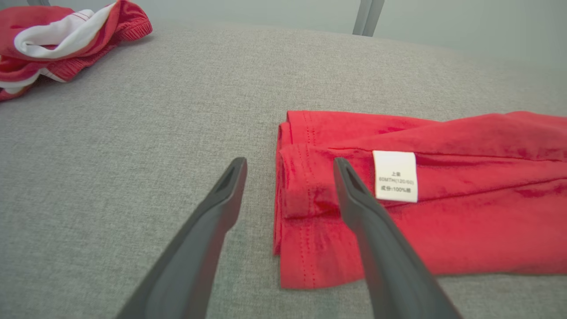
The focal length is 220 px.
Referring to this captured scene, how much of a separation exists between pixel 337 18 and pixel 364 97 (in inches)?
20.44

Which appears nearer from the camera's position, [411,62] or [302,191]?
[302,191]

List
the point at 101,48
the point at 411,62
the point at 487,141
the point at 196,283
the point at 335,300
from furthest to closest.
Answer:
1. the point at 411,62
2. the point at 101,48
3. the point at 487,141
4. the point at 335,300
5. the point at 196,283

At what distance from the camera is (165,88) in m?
0.202

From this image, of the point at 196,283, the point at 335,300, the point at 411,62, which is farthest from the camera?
the point at 411,62

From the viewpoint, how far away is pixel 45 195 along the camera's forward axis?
0.429ft

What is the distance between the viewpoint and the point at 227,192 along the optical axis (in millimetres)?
84

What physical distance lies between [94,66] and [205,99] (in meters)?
0.144

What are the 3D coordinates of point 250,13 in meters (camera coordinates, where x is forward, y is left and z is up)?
(0.599, 0.092, 0.389)

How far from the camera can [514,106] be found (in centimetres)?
23.1

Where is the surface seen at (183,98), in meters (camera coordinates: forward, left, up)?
(0.194, 0.090, 0.049)

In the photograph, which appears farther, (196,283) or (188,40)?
(188,40)

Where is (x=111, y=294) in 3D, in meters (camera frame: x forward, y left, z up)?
(0.105, 0.087, -0.072)

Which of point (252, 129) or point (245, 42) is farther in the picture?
point (245, 42)

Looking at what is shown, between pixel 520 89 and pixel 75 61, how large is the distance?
1.676ft

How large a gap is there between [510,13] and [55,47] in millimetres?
976

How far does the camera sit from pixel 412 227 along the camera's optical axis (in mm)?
130

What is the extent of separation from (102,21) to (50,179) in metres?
0.189

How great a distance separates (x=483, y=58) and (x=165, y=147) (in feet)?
1.472

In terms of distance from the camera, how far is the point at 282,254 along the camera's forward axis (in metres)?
0.114

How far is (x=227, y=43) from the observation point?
0.278 metres

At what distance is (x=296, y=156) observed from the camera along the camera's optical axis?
126 mm

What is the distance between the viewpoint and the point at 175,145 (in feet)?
0.525
